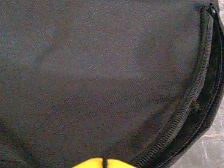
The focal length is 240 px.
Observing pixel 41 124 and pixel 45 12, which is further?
pixel 45 12

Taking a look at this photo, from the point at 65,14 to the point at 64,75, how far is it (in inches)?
2.12

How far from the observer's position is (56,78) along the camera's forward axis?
0.17m

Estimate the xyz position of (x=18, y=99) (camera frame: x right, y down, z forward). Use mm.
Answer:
(-65, 11, 162)

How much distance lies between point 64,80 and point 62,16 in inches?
2.17

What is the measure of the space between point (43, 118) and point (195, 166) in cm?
18.9

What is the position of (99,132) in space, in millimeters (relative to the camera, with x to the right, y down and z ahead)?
(-9, 35, 171)

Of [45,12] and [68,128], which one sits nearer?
[68,128]

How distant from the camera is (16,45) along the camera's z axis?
0.563 ft

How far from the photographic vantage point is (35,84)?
0.552ft

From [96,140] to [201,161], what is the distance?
0.16 metres

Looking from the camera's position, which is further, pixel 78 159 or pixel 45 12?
pixel 45 12

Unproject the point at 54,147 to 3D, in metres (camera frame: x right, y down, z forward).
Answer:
(-0.039, 0.043, 0.158)

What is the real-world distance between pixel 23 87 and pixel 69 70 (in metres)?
0.04

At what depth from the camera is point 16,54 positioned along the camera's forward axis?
0.17 meters

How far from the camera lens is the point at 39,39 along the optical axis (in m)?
0.18

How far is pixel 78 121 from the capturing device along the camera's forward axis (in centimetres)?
17.0

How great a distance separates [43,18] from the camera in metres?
0.19

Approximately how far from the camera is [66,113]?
0.554 ft

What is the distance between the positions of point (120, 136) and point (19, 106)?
0.247 ft

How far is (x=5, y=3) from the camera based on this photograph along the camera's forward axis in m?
0.18
